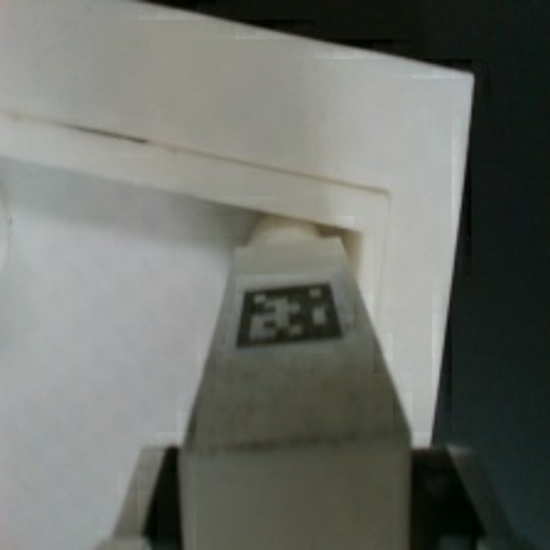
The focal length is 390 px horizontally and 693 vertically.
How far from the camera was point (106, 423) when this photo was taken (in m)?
0.146

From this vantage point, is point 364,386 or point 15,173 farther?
point 15,173

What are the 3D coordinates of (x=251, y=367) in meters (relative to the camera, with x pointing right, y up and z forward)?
(-0.005, -0.010, 0.068)

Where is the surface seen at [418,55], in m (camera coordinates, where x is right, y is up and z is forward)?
(0.047, 0.041, 0.131)

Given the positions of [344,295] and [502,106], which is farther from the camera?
[502,106]

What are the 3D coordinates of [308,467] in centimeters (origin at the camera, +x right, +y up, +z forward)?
(0.4, -1.6, 5.6)

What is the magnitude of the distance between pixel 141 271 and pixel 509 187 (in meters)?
0.131

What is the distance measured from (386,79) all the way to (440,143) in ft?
0.061

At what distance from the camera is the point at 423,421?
0.120 metres

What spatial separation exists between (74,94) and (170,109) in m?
0.025

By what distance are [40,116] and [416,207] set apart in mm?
104

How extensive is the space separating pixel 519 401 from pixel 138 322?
14.4 centimetres

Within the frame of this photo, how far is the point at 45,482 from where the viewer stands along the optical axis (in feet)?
0.490

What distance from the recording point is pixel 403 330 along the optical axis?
0.378 ft

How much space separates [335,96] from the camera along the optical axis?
0.347ft

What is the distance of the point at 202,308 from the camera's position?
140 mm

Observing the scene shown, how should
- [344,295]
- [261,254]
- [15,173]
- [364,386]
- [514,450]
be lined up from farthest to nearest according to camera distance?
[514,450], [15,173], [261,254], [344,295], [364,386]

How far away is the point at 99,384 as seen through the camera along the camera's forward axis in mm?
144

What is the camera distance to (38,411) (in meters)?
0.145

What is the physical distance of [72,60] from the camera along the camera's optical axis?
103 mm

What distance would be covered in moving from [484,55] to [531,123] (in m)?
0.022

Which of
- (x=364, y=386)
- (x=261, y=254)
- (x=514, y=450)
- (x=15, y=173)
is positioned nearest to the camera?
(x=364, y=386)
